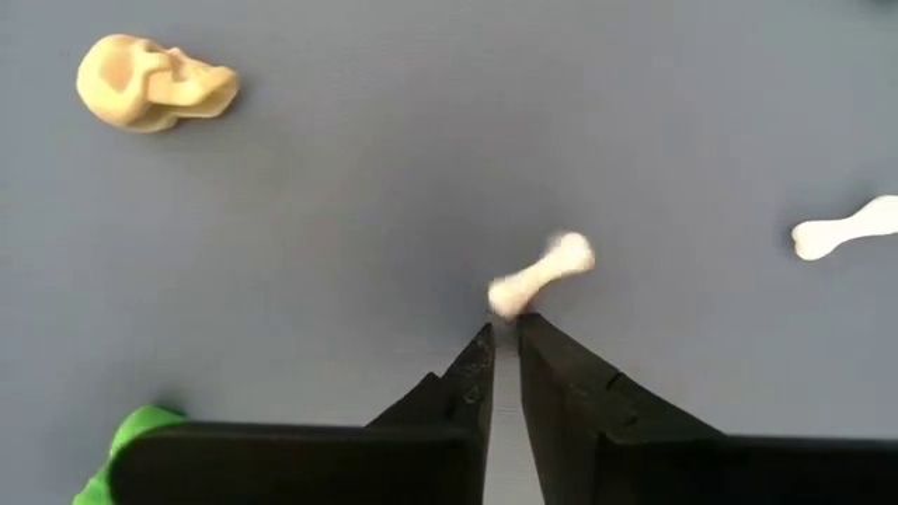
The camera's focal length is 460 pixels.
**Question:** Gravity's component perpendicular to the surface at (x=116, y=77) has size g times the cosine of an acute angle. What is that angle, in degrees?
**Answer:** 8°.

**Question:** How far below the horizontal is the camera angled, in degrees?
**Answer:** 77°.

